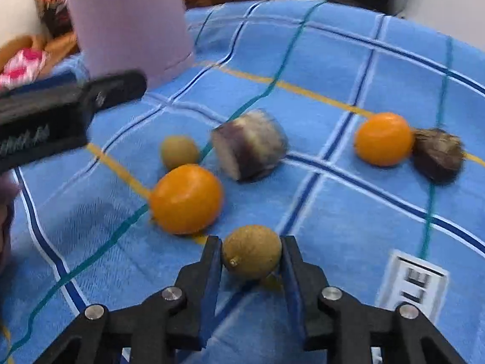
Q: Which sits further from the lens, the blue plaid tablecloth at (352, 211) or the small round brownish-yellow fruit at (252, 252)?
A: Looks like the blue plaid tablecloth.
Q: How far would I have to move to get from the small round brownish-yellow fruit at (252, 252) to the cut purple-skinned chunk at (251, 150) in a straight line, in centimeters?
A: About 6.3 cm.
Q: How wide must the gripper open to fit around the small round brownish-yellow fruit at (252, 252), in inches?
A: Around 1.0 in across.
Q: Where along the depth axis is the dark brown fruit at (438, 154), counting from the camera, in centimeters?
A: Close to 13.8 cm.
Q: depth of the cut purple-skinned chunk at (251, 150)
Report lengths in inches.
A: The camera is 5.8 in from the cut purple-skinned chunk at (251, 150).
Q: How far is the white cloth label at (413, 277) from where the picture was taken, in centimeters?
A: Looks like 11.0 cm.
